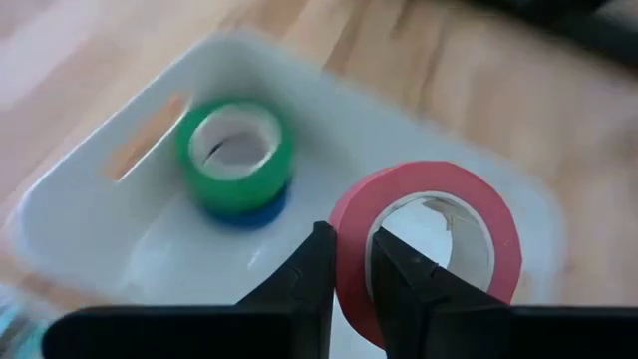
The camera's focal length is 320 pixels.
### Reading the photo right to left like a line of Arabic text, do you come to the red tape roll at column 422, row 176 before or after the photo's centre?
before

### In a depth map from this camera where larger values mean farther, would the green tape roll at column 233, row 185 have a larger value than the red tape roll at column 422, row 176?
yes

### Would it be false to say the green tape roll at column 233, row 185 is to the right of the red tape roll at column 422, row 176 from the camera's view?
yes

